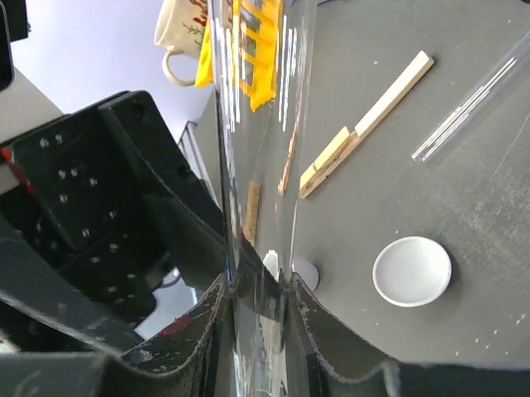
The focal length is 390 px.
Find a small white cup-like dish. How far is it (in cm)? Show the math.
Location: (412, 268)
Opposite edges: (372, 271), (451, 271)
Size in the image = 451 - 372 = 79 px
Actual size ≈ 5.2 cm
Depth = focal length * actual size / size in the image = 390 * 5.2 / 79 = 25.7 cm
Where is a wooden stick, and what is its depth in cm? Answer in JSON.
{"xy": [345, 142], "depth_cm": 35.6}
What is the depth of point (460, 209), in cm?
26.2
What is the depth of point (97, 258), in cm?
17.4
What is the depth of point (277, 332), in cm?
11.8
